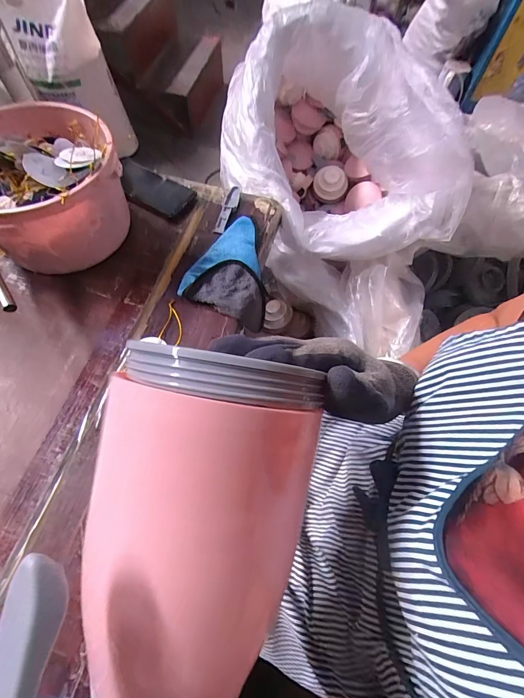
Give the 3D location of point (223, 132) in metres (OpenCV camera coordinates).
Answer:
(-0.079, -0.445, 0.696)

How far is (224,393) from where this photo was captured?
0.176 metres

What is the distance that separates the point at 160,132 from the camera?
5.618 feet

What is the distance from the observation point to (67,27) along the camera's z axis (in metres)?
1.255

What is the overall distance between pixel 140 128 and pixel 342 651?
6.778 feet

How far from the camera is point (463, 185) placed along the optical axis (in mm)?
543

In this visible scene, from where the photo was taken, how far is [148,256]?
53.8 cm

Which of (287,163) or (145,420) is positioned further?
(287,163)

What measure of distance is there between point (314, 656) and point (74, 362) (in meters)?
0.442

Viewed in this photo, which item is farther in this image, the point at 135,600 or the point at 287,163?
the point at 287,163

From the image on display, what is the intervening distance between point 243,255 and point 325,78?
0.505 metres

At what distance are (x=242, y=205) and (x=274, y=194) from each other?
0.062 m

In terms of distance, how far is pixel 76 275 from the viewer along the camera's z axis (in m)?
0.516

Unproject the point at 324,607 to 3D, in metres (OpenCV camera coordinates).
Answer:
(0.067, 0.279, 0.365)

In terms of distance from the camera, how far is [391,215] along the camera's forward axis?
2.055ft

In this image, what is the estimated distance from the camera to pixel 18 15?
3.950 ft

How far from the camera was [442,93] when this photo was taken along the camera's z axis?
51.8 cm

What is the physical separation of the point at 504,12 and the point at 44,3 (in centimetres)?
172.0

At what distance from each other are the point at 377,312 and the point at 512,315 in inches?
12.08

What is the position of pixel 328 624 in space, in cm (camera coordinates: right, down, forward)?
(7.0, 29.0, 35.5)

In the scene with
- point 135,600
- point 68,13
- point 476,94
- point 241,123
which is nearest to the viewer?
point 135,600

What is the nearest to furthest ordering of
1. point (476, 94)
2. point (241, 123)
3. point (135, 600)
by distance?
1. point (135, 600)
2. point (241, 123)
3. point (476, 94)
